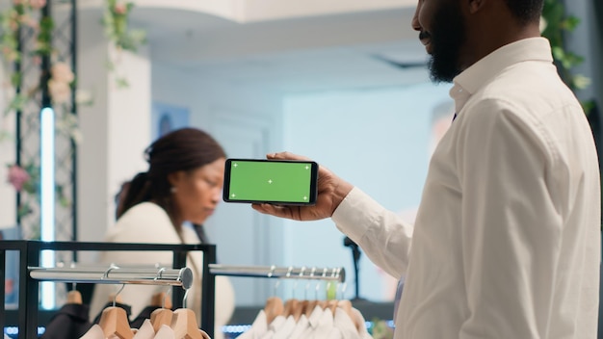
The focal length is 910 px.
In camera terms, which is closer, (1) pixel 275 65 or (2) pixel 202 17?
(2) pixel 202 17

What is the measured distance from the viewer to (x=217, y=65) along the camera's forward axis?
289 inches

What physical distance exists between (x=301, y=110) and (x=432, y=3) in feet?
27.3

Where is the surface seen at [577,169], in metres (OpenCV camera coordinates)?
(0.37, 0.00, 1.22)

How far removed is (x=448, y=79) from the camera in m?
1.39

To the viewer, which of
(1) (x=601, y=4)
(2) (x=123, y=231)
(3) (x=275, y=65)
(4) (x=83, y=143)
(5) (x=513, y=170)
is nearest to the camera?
(5) (x=513, y=170)

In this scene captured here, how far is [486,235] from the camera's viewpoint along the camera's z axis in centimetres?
113

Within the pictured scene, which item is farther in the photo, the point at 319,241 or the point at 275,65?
the point at 319,241

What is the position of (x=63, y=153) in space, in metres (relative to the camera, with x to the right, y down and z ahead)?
(-1.52, -0.10, 5.77)

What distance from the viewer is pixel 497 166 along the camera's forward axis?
1.14 meters

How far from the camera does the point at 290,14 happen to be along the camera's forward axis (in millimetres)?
5984

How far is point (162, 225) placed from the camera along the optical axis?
292 centimetres

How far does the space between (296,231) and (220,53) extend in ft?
10.9

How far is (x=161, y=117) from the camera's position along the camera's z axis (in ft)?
23.1

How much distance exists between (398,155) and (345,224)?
7.59 metres

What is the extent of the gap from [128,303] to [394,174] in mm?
6861

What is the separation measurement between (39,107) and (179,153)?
9.09 feet

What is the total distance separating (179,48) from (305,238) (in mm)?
3297

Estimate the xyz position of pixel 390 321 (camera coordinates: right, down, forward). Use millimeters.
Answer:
(301, 513, 3059)

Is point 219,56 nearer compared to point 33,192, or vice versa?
point 33,192

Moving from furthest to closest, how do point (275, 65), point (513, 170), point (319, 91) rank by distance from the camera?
point (319, 91) → point (275, 65) → point (513, 170)

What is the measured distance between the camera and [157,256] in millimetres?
3051

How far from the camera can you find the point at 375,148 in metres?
9.34
